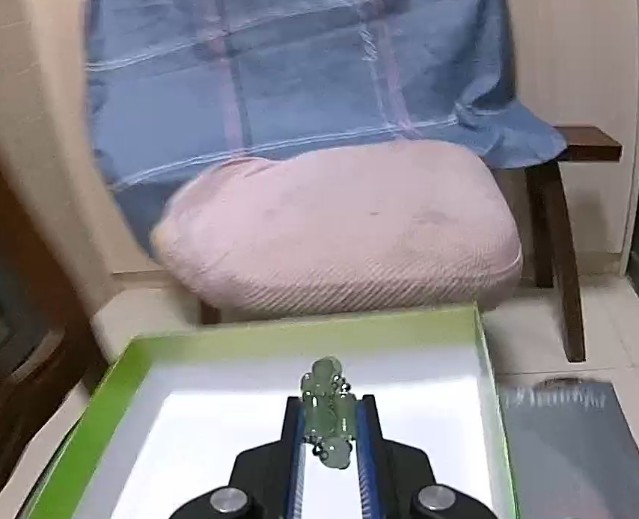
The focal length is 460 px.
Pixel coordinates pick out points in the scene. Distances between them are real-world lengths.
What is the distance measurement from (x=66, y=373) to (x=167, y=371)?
0.293 feet

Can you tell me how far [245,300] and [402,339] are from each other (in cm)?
15.2

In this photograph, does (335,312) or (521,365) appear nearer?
(335,312)

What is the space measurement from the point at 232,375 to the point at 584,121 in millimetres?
957

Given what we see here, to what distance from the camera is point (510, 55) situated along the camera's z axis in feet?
2.81

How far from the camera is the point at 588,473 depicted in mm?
233

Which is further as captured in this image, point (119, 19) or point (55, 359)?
point (119, 19)

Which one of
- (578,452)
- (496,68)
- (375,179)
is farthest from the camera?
(496,68)

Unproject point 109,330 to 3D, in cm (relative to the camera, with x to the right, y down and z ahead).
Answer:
(-62.1, 20.1, 125.1)

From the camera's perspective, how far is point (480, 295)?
1.202 feet

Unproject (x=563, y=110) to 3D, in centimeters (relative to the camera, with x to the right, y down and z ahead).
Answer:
(54.2, -34.6, 89.6)

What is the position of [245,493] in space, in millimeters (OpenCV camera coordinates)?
(-14, 42, 75)

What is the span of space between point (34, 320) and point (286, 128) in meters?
0.71

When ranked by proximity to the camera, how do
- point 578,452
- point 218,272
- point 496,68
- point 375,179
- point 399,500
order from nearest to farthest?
point 399,500
point 578,452
point 218,272
point 375,179
point 496,68

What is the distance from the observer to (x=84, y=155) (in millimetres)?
1183

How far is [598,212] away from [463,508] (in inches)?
45.81

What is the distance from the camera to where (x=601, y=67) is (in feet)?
2.71

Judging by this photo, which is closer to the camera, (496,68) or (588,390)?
(588,390)

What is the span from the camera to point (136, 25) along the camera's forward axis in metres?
0.90

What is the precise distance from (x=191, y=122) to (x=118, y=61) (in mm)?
244

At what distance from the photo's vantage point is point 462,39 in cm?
82.4

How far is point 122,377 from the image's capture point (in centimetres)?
33.5

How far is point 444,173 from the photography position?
1.748 feet
